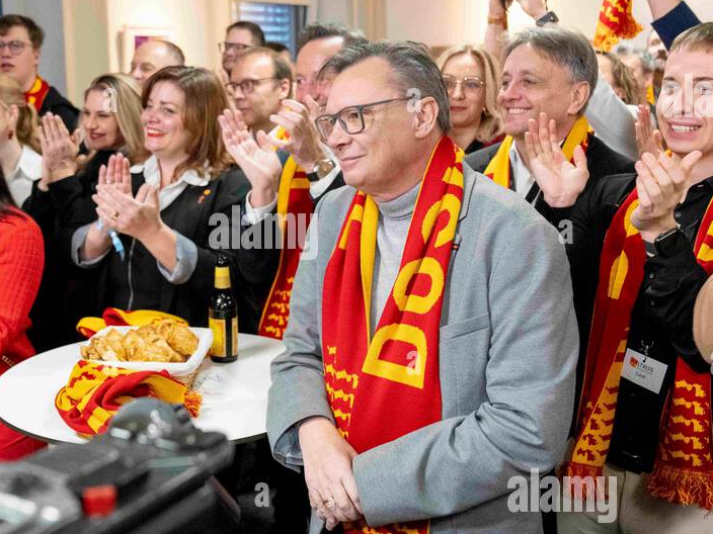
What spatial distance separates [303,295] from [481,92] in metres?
1.59

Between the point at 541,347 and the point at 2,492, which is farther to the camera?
the point at 541,347

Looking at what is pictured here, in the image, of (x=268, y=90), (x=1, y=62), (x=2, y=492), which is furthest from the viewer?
(x=1, y=62)

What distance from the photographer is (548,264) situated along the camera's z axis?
5.03 feet

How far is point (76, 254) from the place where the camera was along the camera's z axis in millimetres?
2903

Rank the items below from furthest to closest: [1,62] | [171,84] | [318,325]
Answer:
[1,62]
[171,84]
[318,325]

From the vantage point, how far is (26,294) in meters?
2.35

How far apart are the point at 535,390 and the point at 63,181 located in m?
2.22

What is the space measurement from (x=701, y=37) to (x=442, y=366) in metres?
0.97

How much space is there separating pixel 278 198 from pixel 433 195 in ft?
3.43

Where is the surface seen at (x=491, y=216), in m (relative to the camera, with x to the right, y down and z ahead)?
(0.23, -0.09, 1.57)

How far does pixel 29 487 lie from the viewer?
1.81 ft

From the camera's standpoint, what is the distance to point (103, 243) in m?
2.80

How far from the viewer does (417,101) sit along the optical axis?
64.3 inches

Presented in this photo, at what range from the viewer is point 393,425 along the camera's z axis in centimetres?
156

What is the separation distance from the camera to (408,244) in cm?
161

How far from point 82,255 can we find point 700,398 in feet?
6.40

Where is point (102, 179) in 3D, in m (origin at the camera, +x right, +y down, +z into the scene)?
(-0.72, -0.25, 2.42)

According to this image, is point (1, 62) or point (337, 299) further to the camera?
point (1, 62)

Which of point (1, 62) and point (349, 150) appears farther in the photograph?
point (1, 62)

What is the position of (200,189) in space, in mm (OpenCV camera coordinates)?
(-502, -248, 2761)

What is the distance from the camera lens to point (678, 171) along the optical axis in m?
1.65

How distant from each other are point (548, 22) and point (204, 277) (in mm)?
1216
